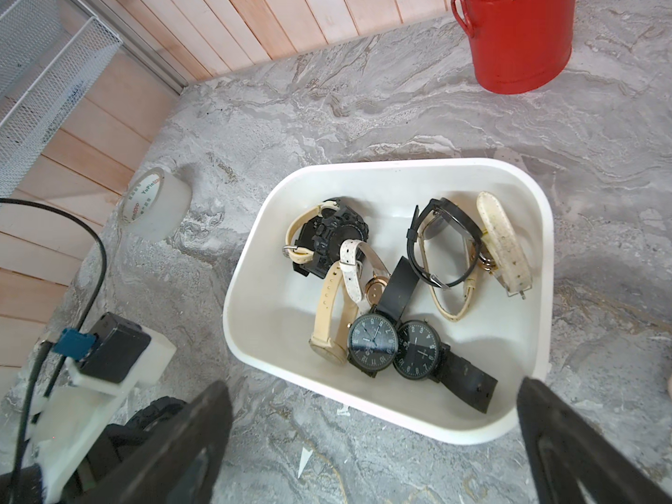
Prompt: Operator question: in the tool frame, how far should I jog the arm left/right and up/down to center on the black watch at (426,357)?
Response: right: 34mm; down: 103mm

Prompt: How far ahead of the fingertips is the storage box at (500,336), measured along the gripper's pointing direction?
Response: 107mm

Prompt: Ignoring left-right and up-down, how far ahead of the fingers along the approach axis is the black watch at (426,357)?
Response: 105mm

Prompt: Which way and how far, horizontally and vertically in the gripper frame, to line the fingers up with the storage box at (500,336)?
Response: right: 88mm; down: 84mm

